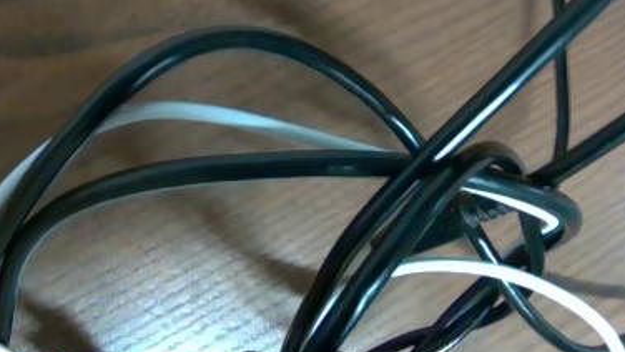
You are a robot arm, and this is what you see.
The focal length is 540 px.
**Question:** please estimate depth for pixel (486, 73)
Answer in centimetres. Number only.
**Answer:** 20.2

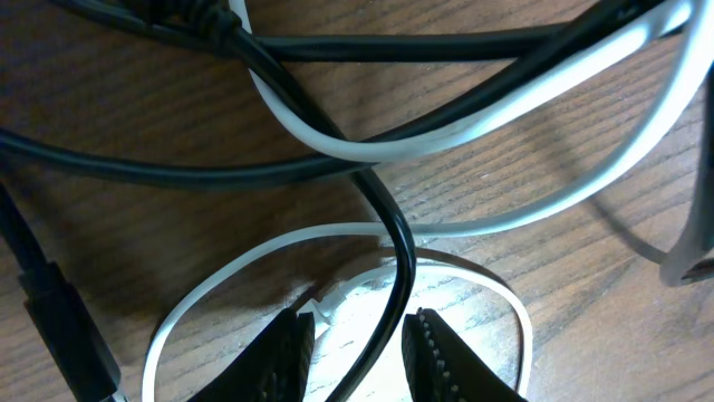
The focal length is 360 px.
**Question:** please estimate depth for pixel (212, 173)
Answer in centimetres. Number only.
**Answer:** 7.7

